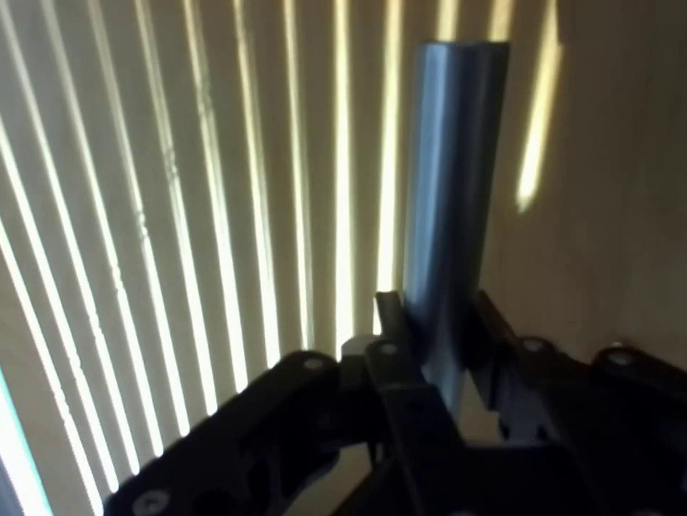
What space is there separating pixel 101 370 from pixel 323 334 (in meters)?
0.124

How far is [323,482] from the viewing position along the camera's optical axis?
0.301 meters

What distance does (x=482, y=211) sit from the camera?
13.9cm

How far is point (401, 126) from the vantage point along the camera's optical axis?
205 mm

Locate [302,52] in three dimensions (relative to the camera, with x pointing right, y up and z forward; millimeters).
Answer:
(-15, 77, 196)

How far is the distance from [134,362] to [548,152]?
223 mm

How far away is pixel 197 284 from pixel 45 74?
10.7cm

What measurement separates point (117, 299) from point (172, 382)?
5.4cm

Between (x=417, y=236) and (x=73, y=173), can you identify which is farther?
(x=73, y=173)

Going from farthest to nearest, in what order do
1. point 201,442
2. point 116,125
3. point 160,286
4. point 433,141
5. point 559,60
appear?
point 160,286, point 116,125, point 559,60, point 433,141, point 201,442

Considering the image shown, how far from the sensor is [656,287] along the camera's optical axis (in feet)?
0.732

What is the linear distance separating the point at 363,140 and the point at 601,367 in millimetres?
125

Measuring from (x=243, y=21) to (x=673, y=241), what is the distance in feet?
0.621

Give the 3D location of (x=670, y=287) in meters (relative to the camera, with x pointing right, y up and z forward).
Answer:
(0.138, -0.013, 0.223)

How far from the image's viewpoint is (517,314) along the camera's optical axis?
23.6 centimetres

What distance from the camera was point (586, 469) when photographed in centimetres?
7.9

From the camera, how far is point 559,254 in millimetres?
221

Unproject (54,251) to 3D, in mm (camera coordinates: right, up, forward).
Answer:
(-138, 3, 249)

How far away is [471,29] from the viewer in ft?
0.613

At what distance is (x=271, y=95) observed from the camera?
20.5 centimetres

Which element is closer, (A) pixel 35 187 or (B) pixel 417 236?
(B) pixel 417 236

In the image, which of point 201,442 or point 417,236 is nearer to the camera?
point 201,442

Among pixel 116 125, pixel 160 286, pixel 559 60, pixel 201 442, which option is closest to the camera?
pixel 201 442
